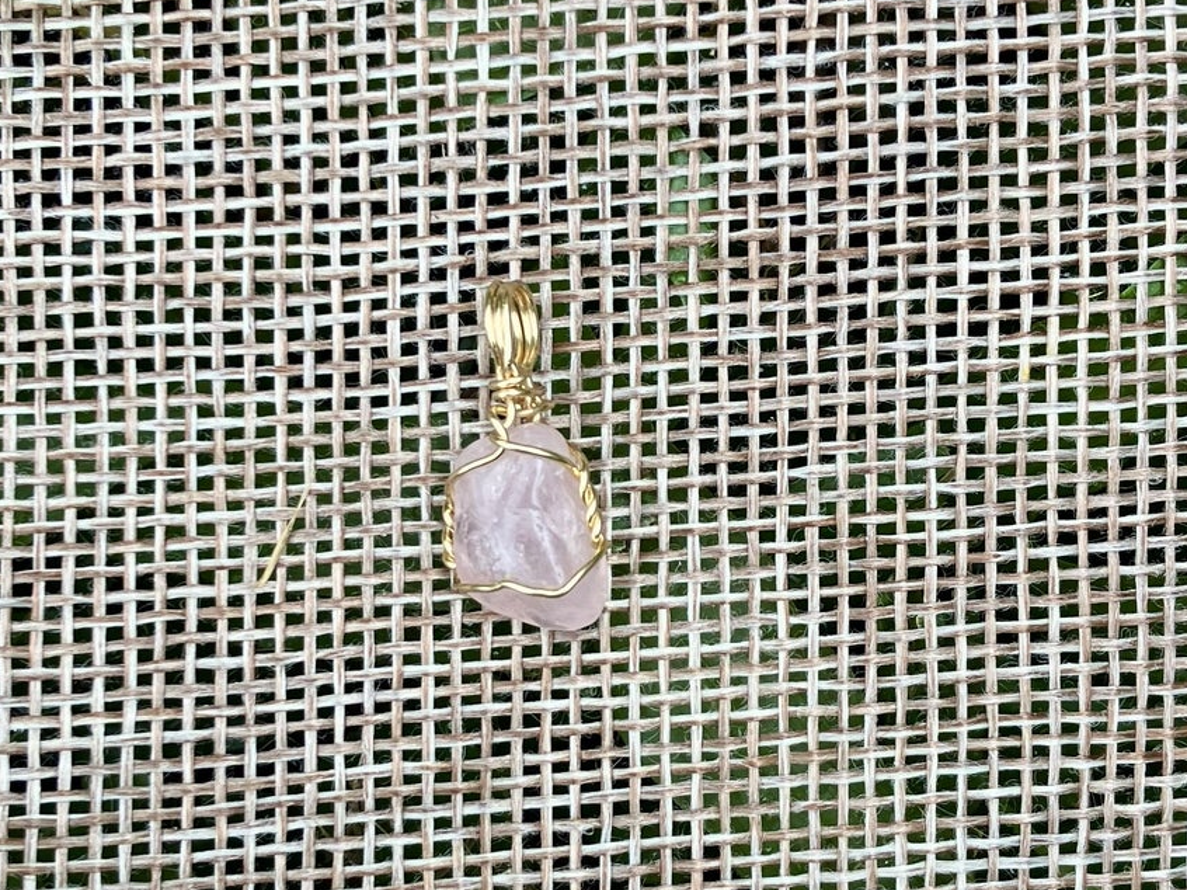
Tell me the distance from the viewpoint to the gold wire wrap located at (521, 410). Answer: 22.1cm
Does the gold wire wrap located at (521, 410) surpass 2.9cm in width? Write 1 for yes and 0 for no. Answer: 0
